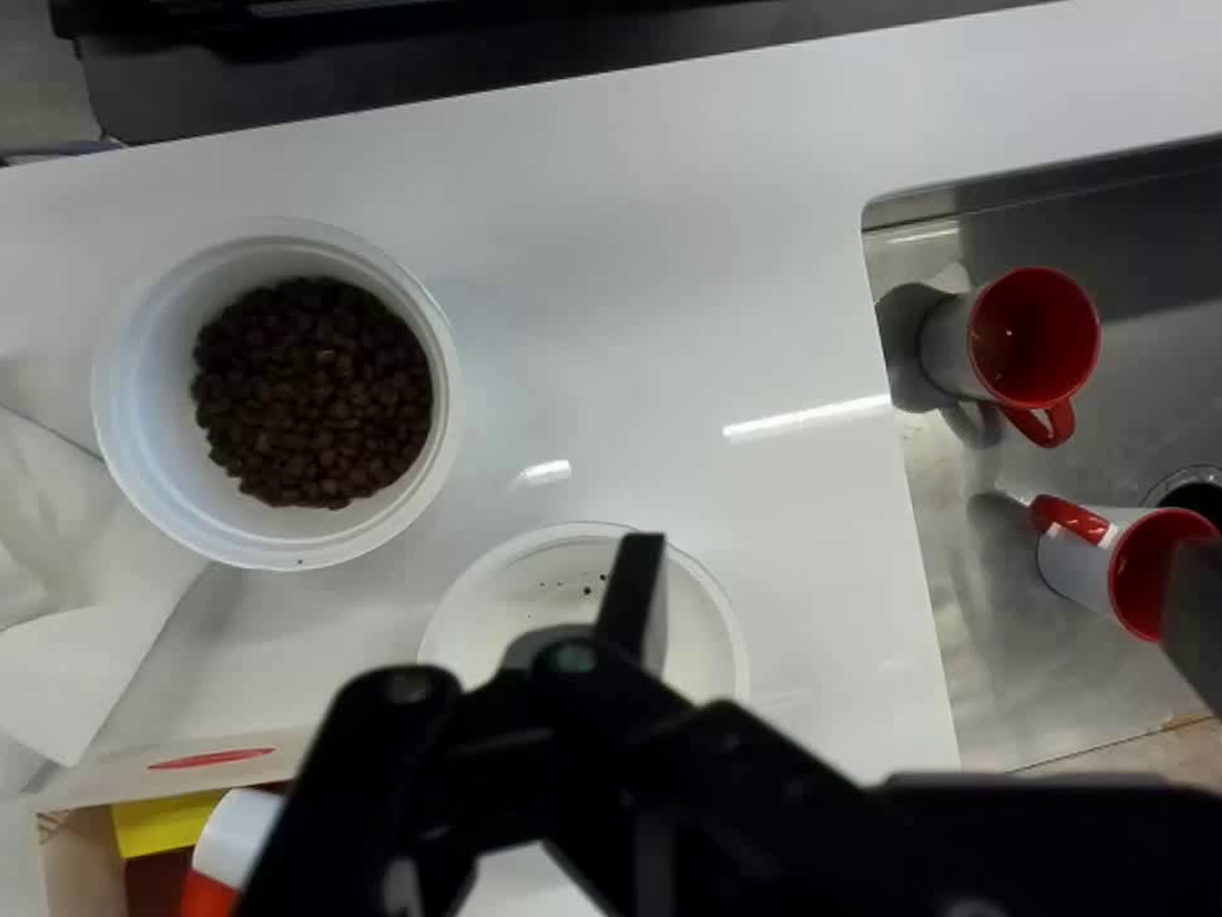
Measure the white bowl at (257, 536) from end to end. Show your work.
Actual size ≈ 16.9 cm
Edge pixels: (136, 508), (426, 292)
Size in the image = sqrt((426 - 136)^2 + (508 - 292)^2) = 362 px
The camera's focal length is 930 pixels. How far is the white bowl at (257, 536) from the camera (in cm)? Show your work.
Distance = focal length * actual size / size in the image = 930 * 16.9 / 362 = 43.4 cm
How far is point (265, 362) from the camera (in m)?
0.443
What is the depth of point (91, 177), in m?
0.441
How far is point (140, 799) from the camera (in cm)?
44.4
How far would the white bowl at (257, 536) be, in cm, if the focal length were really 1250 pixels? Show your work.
Distance = focal length * actual size / size in the image = 1250 * 16.9 / 362 = 58.4 cm
